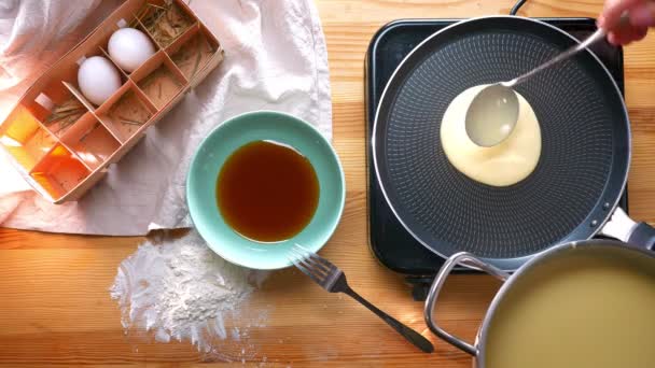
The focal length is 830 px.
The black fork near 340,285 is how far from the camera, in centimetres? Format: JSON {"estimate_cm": 96.6}
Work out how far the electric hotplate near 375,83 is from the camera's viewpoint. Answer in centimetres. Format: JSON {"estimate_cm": 97.4}
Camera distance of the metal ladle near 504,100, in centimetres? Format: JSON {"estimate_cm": 94.0}
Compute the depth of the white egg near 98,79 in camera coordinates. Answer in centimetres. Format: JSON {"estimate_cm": 95.3}
